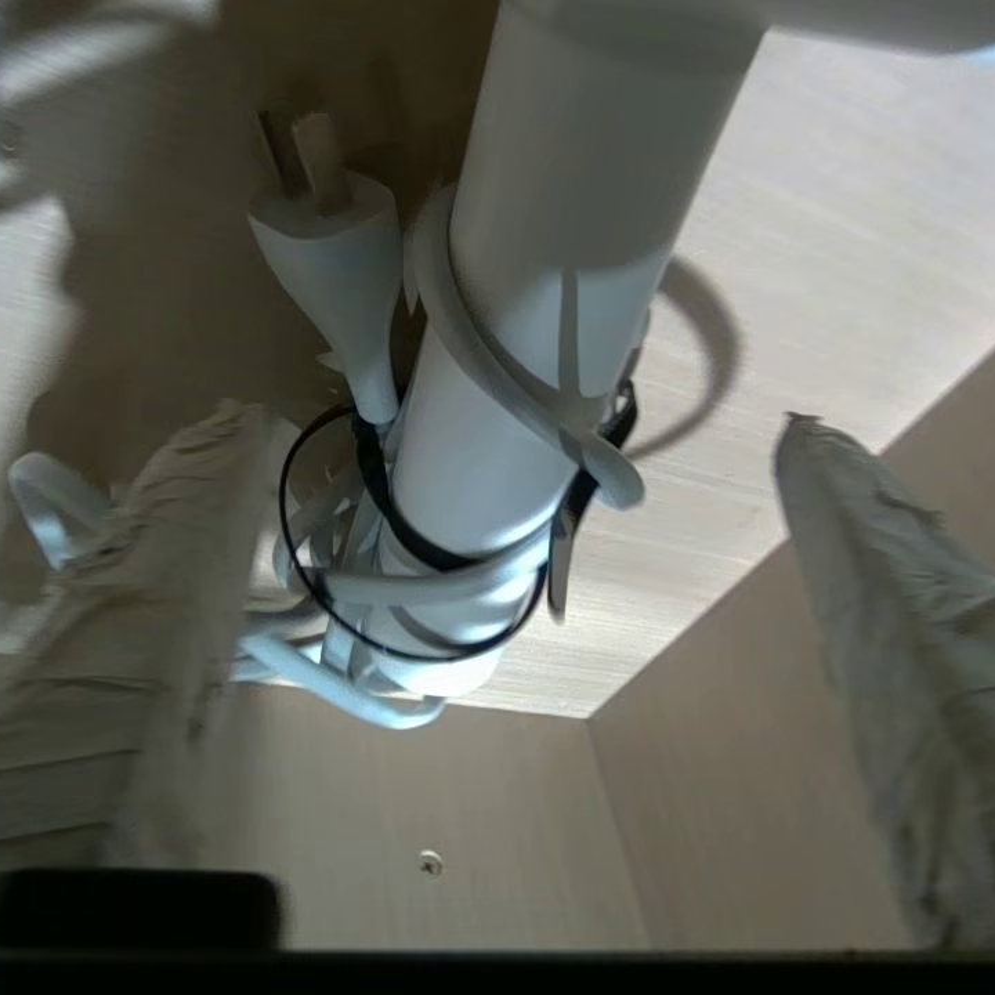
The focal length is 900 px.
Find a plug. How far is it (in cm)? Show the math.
Position in the image: (321, 219)
Endpoints: (287, 291), (398, 224)
Span in the image = √((398 − 287)² + (291 − 224)²) = 130 px
Real span ≈ 2.3 cm
Distance = focal length × real span ÷ span in the image = 900 × 2.3 ÷ 130 = 15.9 cm
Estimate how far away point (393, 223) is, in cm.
15.8
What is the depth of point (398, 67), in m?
0.16
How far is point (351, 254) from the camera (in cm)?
15.6
